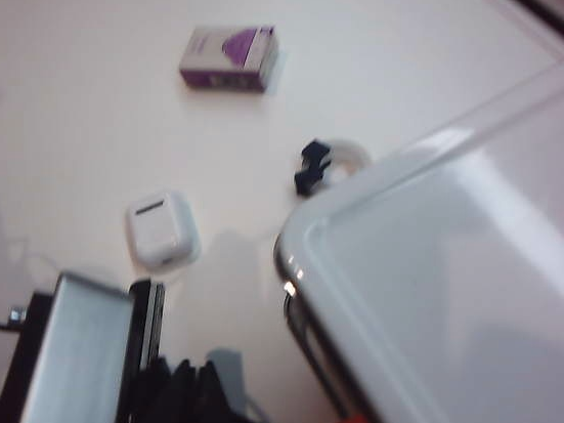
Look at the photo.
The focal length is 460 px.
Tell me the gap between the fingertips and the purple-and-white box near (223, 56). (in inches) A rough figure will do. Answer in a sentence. From the end effector fingertips to the purple-and-white box near (223, 56) it is 13 in.
